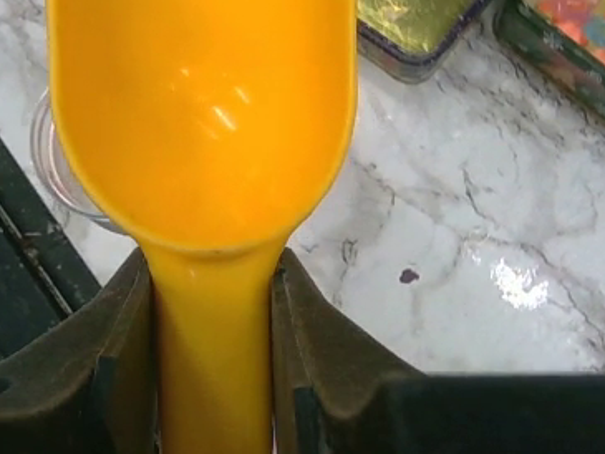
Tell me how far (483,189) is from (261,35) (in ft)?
0.77

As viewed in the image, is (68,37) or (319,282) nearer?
(68,37)

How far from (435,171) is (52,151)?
216 mm

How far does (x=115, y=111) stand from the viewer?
0.13 metres

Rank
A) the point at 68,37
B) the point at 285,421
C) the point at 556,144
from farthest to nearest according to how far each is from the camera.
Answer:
the point at 556,144
the point at 68,37
the point at 285,421

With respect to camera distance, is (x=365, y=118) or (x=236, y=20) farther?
(x=365, y=118)

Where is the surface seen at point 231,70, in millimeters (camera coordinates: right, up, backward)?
(-15, 33, -136)

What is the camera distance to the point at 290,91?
0.439 ft

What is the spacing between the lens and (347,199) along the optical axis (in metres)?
0.35

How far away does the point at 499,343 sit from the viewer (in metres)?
0.34

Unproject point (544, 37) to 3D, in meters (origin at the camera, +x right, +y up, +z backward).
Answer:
(0.109, 0.086, -0.297)

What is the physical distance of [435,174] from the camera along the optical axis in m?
0.35

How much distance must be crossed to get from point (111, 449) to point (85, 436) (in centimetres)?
1.3

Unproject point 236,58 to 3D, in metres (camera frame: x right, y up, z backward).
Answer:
(-0.014, 0.036, -0.136)

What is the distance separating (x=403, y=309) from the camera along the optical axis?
347 mm

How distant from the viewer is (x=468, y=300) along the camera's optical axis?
344 mm

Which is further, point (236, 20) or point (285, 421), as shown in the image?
point (236, 20)

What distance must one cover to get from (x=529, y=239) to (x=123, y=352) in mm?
288

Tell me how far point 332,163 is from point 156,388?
53 millimetres

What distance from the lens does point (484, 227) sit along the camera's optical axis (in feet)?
1.12

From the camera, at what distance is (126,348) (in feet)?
0.30

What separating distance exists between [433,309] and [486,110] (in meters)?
0.11

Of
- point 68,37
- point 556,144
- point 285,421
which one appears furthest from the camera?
point 556,144
